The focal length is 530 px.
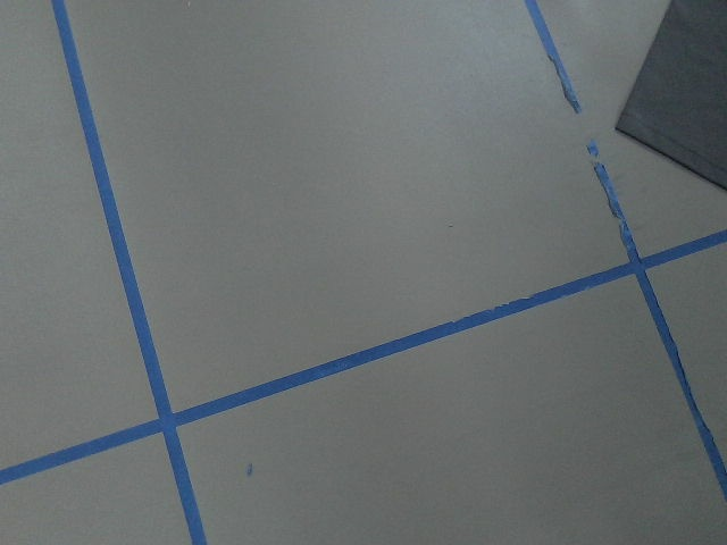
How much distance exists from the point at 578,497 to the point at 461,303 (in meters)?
0.177

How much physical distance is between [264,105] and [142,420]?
0.272m

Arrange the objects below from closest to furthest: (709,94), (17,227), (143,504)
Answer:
(143,504), (17,227), (709,94)

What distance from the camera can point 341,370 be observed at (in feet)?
1.371

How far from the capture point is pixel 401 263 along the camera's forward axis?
0.435 m

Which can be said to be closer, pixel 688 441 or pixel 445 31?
pixel 688 441

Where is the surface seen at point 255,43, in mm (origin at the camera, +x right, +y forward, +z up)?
(-94, 457, 201)

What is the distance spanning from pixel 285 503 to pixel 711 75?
53.0 centimetres

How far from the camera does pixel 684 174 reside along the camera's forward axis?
0.468 metres

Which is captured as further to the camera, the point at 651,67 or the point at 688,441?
the point at 651,67

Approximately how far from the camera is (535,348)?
43.2 centimetres

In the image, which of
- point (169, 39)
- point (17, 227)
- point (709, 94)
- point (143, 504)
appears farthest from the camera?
point (709, 94)

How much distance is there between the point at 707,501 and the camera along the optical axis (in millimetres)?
422

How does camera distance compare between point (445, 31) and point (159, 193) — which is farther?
point (445, 31)

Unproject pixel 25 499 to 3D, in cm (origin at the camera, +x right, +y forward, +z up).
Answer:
(-24.8, 38.4, -16.4)

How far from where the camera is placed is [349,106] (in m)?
0.454

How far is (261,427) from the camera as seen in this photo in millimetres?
406

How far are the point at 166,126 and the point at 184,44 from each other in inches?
2.99

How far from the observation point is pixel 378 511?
0.402 metres

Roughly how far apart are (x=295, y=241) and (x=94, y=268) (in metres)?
0.159

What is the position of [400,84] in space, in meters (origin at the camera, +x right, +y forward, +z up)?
(0.032, 0.461, 0.167)

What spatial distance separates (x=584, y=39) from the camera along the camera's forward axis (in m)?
0.483

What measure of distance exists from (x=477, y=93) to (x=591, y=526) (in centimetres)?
36.9
